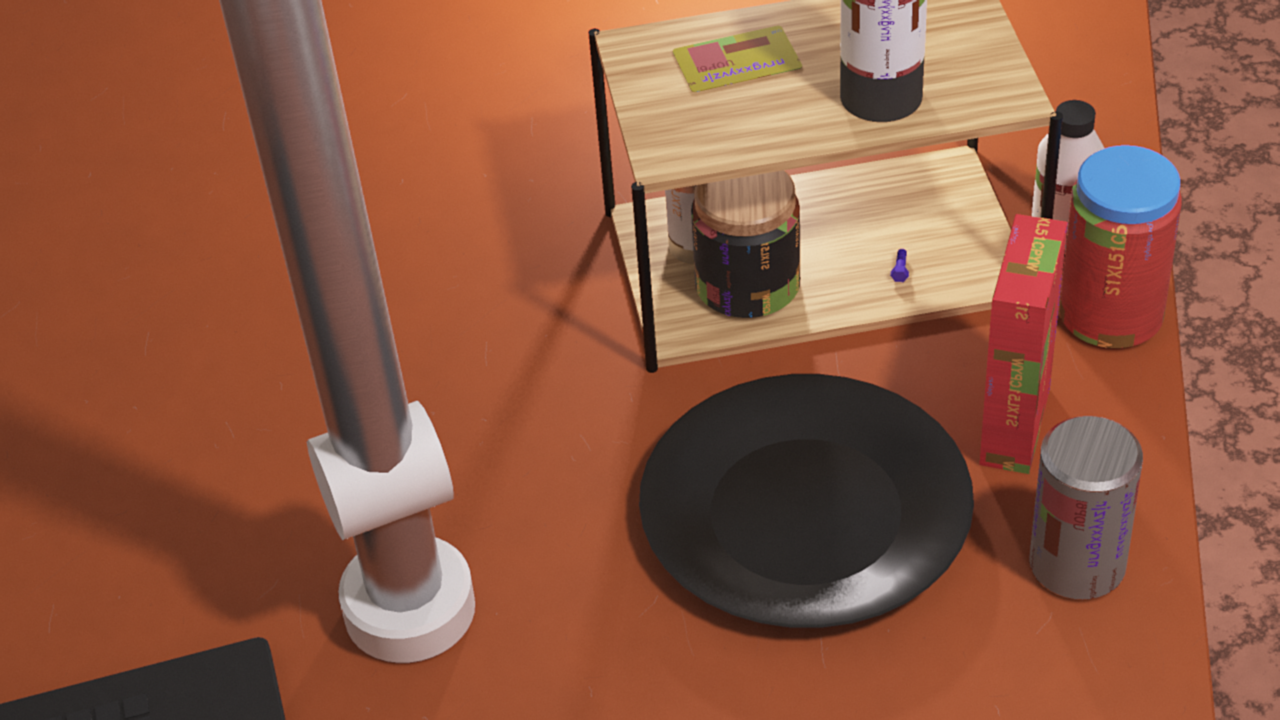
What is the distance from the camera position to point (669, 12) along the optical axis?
2.028 metres

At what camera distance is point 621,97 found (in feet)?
5.431

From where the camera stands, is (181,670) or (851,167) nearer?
(181,670)

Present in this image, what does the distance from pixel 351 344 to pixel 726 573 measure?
13.87 inches

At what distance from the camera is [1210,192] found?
2.939m

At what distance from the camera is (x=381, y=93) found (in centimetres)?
197.1

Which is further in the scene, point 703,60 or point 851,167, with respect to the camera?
point 851,167

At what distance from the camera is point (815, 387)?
1.672 m

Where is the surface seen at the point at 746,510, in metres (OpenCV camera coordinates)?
(0.076, 0.108, 1.611)

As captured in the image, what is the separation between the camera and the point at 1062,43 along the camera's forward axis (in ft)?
6.445

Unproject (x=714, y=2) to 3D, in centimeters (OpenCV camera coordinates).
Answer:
(6.7, -32.3, 203.4)

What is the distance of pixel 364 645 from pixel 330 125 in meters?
0.429

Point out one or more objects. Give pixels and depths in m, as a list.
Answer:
- bolt [900,267]: 1.751 m
- jar [747,244]: 1.677 m

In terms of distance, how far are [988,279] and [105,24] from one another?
0.857m

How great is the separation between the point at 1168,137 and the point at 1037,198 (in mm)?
1335

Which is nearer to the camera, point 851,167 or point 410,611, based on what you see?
point 410,611

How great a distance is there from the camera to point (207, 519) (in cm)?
164.0

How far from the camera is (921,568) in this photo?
5.086ft
